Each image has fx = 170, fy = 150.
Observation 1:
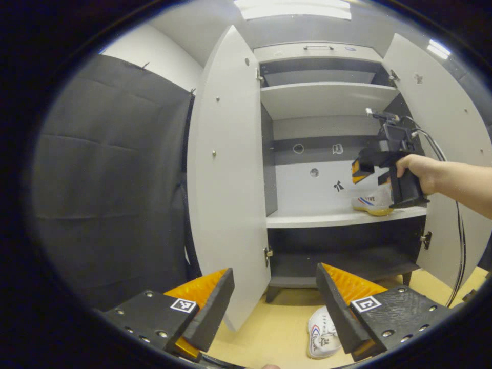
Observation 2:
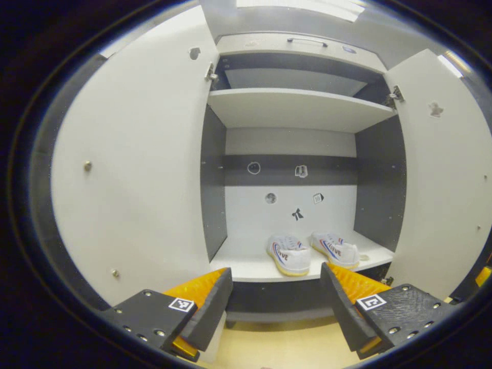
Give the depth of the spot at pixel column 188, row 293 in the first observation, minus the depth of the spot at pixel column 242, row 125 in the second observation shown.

-515 millimetres

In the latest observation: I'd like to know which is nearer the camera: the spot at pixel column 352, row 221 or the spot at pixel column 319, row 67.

the spot at pixel column 319, row 67

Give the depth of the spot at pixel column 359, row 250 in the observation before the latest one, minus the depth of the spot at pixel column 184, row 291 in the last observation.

382 millimetres

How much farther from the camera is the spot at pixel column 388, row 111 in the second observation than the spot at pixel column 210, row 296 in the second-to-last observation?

198 millimetres

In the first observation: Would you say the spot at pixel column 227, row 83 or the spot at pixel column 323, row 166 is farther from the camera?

the spot at pixel column 323, row 166

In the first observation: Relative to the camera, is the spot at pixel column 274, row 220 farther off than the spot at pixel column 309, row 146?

no

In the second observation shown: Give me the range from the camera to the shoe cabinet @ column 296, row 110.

430 millimetres

